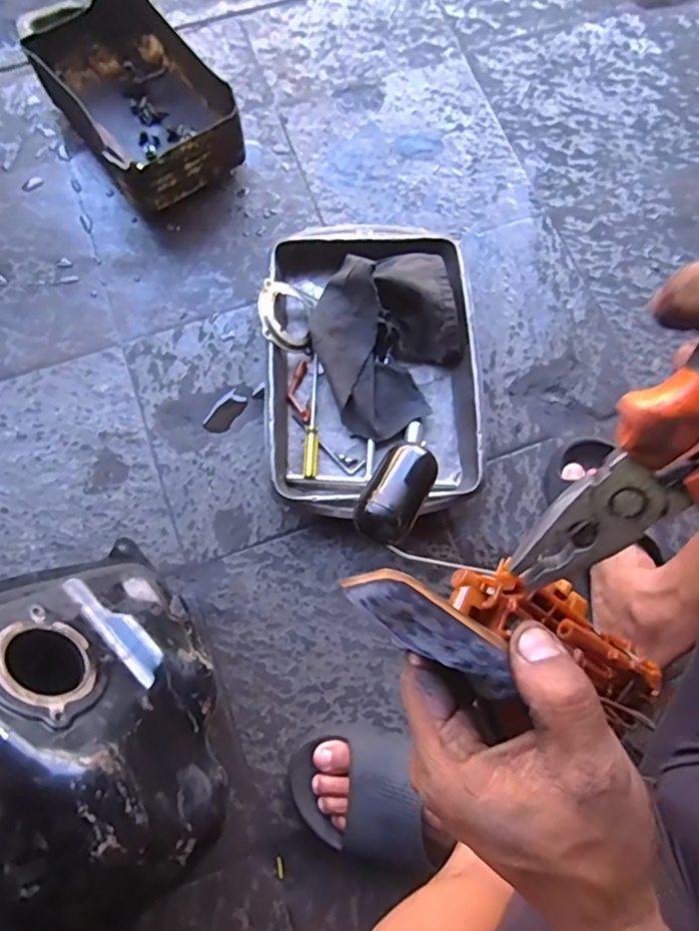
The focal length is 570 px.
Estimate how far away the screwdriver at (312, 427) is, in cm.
67.5
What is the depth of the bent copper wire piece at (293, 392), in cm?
69.1
